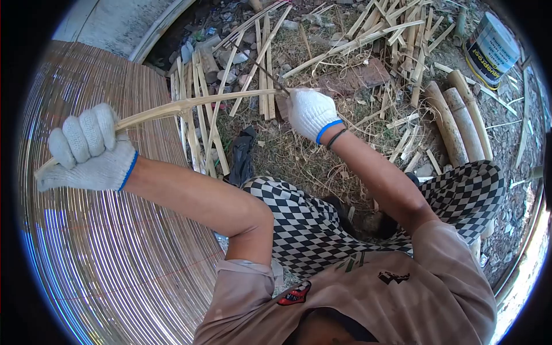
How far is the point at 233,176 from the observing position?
636 millimetres

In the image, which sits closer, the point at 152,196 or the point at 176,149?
the point at 152,196

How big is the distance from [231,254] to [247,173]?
49.6 cm

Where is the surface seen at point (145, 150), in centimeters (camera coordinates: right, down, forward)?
(-56.4, -8.1, 52.7)

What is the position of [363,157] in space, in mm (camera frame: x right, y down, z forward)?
(132, -23, 289)

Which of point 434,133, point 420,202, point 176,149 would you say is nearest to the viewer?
point 420,202

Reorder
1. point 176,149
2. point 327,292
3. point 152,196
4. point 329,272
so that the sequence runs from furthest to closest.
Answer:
point 176,149 → point 329,272 → point 327,292 → point 152,196

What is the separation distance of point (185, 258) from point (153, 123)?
0.611 m

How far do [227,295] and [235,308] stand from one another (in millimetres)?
26

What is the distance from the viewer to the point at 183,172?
0.697 feet

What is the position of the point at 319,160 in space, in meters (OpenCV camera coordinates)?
(0.125, -0.041, 0.684)

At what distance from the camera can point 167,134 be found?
68.5 centimetres

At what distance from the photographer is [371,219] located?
0.621 metres

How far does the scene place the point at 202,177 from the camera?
234 mm

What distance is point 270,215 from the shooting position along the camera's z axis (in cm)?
32.3

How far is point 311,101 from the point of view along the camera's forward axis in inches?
12.45

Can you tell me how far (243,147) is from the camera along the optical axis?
23.77 inches

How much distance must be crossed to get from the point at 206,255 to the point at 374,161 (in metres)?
0.641

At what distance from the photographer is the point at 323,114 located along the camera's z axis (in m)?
0.310

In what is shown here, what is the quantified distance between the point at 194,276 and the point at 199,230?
20.0cm

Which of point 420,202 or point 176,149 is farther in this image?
point 176,149

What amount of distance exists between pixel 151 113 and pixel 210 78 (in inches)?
35.71
